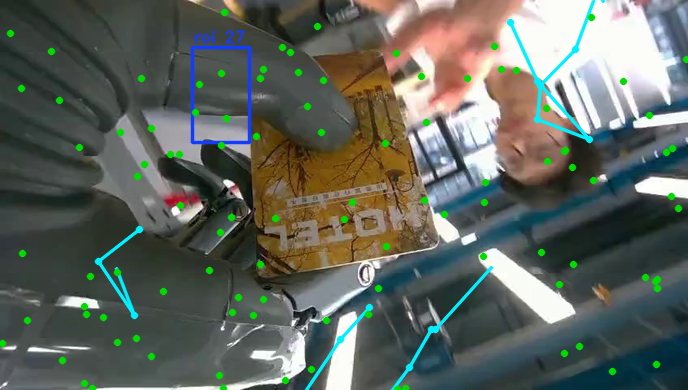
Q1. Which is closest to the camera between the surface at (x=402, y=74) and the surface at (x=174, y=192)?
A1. the surface at (x=174, y=192)

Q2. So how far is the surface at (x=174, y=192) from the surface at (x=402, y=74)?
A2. about 1.70 metres

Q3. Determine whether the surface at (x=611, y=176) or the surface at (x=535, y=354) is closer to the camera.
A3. the surface at (x=535, y=354)

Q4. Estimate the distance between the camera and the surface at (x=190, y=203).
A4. about 1.79 metres

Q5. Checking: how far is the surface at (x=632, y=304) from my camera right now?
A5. about 2.04 metres

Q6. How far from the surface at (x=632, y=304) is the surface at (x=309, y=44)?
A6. about 2.92 metres

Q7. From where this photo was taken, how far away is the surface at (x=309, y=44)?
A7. about 2.97 metres

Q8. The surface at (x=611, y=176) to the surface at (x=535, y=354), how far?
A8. about 2.54 metres

